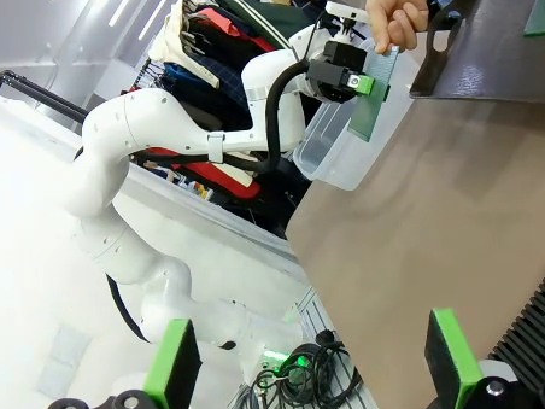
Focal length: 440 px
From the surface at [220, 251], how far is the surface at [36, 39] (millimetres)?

roughly 2544 millimetres

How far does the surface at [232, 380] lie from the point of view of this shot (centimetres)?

I'd say 180.3 centimetres.

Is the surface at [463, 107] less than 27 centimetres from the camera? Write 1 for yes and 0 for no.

0

